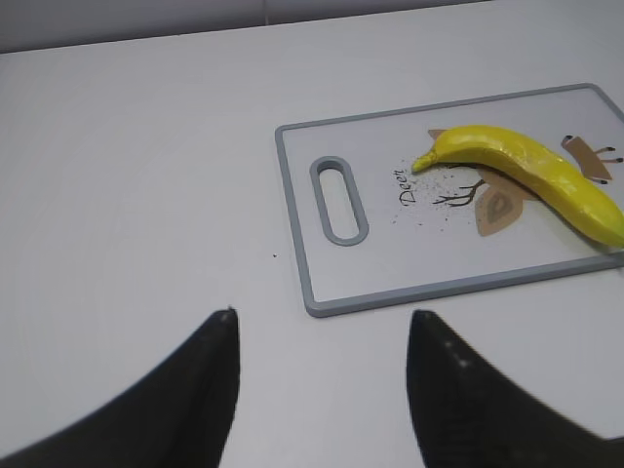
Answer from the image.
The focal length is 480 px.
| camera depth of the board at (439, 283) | 36.7 centimetres |
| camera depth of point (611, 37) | 57.3 centimetres |
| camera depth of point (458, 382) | 8.4 centimetres |
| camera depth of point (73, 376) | 33.6 centimetres |
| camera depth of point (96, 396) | 32.7 centimetres |
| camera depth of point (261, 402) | 32.2 centimetres |
